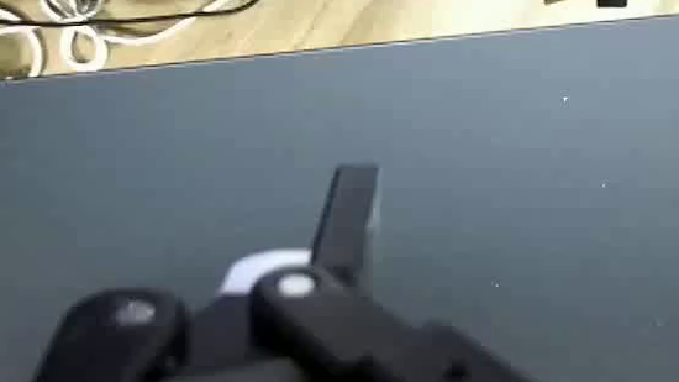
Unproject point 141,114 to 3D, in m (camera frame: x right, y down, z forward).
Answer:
(-0.104, -0.042, 0.497)

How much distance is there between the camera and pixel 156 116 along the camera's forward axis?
0.50 meters

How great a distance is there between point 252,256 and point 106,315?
403 mm

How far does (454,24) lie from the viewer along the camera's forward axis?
1.42 m

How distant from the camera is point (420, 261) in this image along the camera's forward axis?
52.6 cm

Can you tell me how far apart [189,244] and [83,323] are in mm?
399

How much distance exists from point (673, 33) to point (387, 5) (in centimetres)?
89.9

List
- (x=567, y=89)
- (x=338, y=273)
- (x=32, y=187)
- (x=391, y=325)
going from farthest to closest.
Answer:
(x=567, y=89), (x=32, y=187), (x=338, y=273), (x=391, y=325)

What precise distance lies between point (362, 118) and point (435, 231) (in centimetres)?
7.8

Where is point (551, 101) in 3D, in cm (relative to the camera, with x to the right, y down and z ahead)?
(12.6, -5.3, 52.7)

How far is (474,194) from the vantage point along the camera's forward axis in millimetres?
526

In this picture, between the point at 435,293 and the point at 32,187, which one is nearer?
the point at 32,187

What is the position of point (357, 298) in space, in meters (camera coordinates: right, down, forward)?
(0.003, 0.014, 0.118)

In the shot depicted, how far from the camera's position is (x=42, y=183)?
0.49m

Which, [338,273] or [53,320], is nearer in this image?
[338,273]

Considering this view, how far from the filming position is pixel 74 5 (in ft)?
4.04

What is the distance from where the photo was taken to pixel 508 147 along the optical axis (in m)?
0.53

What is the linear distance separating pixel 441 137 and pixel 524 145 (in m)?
0.05

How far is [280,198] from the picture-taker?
512 mm

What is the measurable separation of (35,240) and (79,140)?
5.6cm

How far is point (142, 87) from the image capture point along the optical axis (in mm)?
496

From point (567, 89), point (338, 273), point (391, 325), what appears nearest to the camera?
point (391, 325)

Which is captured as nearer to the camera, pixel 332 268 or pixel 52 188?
pixel 332 268
